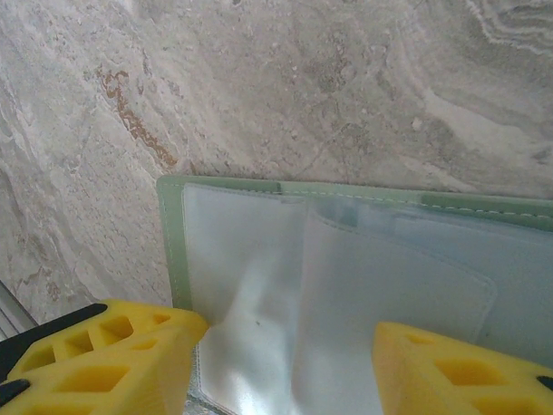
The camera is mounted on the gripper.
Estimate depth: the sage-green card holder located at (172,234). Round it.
16 cm
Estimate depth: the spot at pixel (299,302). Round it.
12 cm
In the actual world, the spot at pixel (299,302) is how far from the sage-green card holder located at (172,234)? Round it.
7 cm
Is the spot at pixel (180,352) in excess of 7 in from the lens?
No
